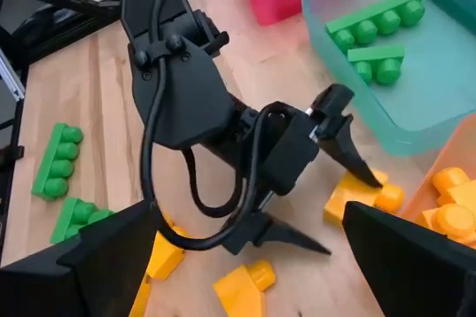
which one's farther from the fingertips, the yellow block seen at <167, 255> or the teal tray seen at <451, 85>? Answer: The teal tray
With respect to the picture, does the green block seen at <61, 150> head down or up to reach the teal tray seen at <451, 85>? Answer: Up
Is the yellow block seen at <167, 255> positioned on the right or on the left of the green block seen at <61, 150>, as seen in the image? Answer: Right
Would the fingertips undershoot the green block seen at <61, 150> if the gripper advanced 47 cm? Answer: No
